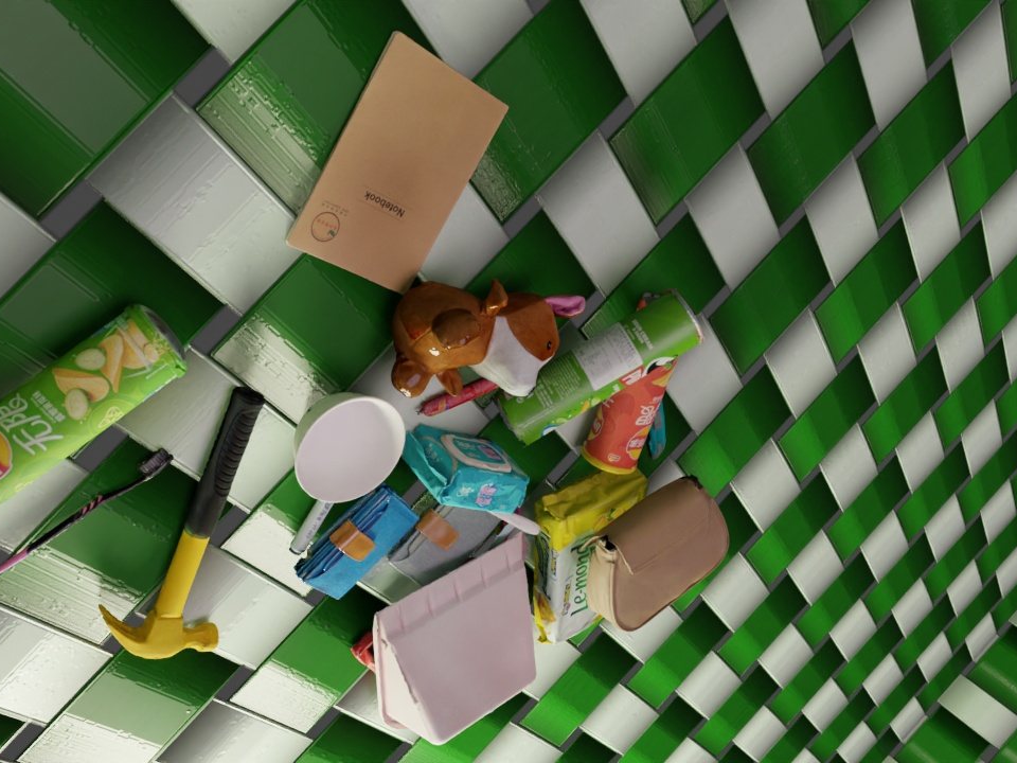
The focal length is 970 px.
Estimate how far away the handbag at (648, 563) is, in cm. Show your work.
Endpoints: (588, 605), (717, 504)
Actual size: about 20.6 cm
Size in pixels = sqrt((717 - 588)^2 + (605 - 504)^2) = 164 px
Distance from the camera = focal length * actual size / size in pixels = 970 * 20.6 / 164 = 121.8 cm
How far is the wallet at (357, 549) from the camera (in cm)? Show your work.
Endpoints: (309, 586), (401, 498)
Actual size: about 13.9 cm
Size in pixels = sqrt((401 - 309)^2 + (586 - 498)^2) = 127 px
Distance from the camera = focal length * actual size / size in pixels = 970 * 13.9 / 127 = 106.2 cm
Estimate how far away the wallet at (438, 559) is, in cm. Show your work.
Endpoints: (487, 513), (418, 584)
Actual size: about 11.7 cm
Size in pixels = sqrt((487 - 418)^2 + (584 - 513)^2) = 99 px
Distance from the camera = focal length * actual size / size in pixels = 970 * 11.7 / 99 = 114.6 cm
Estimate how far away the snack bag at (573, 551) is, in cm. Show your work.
Endpoints: (602, 471), (541, 642)
Actual size: about 23.9 cm
Size in pixels = sqrt((602 - 541)^2 + (642 - 471)^2) = 182 px
Distance from the camera = focal length * actual size / size in pixels = 970 * 23.9 / 182 = 127.4 cm
